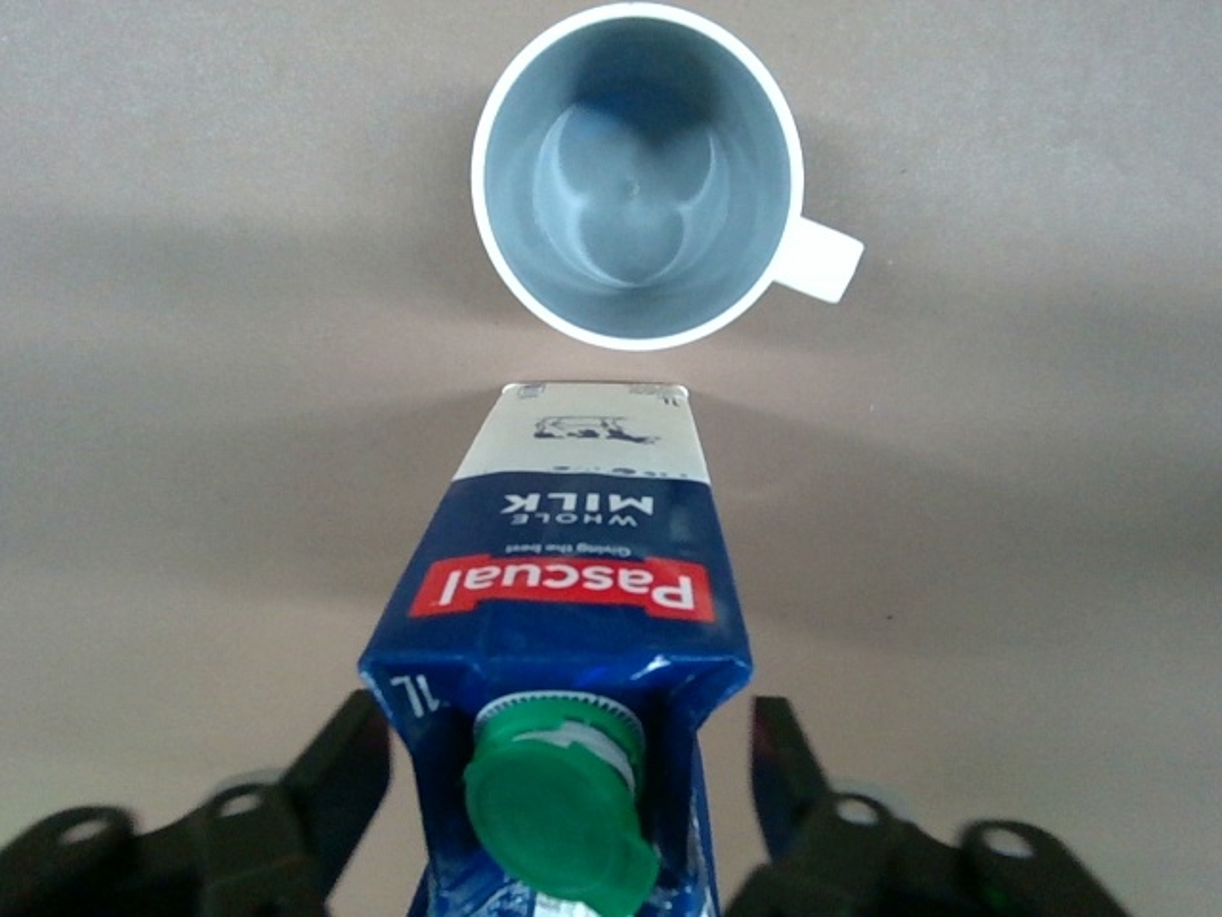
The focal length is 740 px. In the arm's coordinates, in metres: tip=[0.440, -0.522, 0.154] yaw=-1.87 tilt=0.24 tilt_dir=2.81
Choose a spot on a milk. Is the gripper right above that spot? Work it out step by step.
Milk: at (575, 575)
Going straight down, the gripper lands at: (594, 490)
Offset right in the picture: about 0.003 m
Offset up in the picture: about 0.045 m (as if seen from straight overhead; perspective puts the point's pixel below the landing spot)
Picture right, in the arm's axes = (cos(yaw), sin(yaw)) = (cos(-1.87), sin(-1.87)) = (-0.295, -0.956)
Picture up, in the arm's axes = (-sin(yaw), cos(yaw)) = (0.956, -0.295)
Move = offset right * picture right + offset up * picture up = 0.003 * (-0.295, -0.956) + 0.045 * (0.956, -0.295) = (0.042, -0.016) m
Goal = tip + move = (0.440, -0.522) + (0.042, -0.016) = (0.482, -0.538) m
Length of the move = sqrt(0.042^2 + (-0.016)^2) = 0.045 m
Lined up (within 0.02 m)? 0.045 >= 0.02, so no
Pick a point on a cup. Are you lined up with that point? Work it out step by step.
Cup: at (634, 172)
Going straight down, the gripper lands at: (594, 490)
Offset right in the picture: about 0.019 m
Offset up in the picture: about 0.126 m
Picture right, in the arm's axes = (cos(yaw), sin(yaw)) = (cos(-1.87), sin(-1.87)) = (-0.295, -0.956)
Picture up, in the arm's axes = (-sin(yaw), cos(yaw)) = (0.956, -0.295)
Move = offset right * picture right + offset up * picture up = 0.019 * (-0.295, -0.956) + 0.126 * (0.956, -0.295) = (0.115, -0.055) m
Goal = tip + move = (0.440, -0.522) + (0.115, -0.055) = (0.555, -0.577) m
Length of the move = sqrt(0.115^2 + (-0.055)^2) = 0.127 m
Lined up (within 0.02 m)? 0.127 >= 0.02, so no
